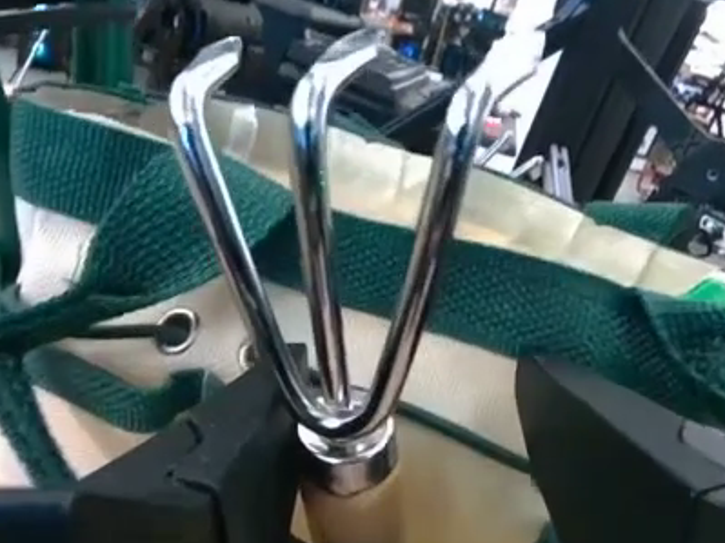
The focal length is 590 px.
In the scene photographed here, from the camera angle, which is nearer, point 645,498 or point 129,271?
point 645,498

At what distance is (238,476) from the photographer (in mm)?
65

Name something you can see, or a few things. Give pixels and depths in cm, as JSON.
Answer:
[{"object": "wooden-handled rake fork", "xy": [318, 246], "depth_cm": 8.0}]

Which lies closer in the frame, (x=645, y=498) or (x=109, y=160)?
(x=645, y=498)

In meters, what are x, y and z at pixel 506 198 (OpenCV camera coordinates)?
(0.049, -0.025, 0.203)

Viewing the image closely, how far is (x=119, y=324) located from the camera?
0.113 metres

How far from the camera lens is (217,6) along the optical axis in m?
0.450

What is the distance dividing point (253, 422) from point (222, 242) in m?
0.024

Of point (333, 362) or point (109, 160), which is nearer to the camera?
point (333, 362)

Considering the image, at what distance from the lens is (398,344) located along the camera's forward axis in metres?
0.082

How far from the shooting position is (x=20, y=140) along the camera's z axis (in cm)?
11.4

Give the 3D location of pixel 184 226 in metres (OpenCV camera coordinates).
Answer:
(-0.033, -0.008, 0.108)

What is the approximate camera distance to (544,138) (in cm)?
60.3

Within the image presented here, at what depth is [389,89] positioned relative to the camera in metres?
0.784

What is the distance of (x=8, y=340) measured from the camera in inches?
4.17

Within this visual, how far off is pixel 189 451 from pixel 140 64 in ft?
1.491

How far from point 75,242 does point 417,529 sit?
87 millimetres

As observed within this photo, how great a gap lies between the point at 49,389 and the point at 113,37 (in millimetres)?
86
